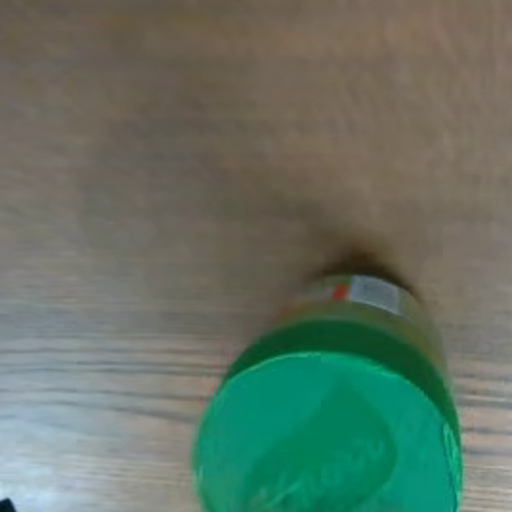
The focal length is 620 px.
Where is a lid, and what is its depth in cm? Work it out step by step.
Location: (323, 461)
Edge pixels: (197, 469), (457, 469)
Size in pixels = 457 - 197 = 260 px
Physical size ≈ 6.2 cm
Depth = focal length * physical size / size in pixels = 620 * 6.2 / 260 = 14.8 cm
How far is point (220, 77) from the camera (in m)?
0.207
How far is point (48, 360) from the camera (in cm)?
24.6
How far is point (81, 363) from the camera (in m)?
0.244
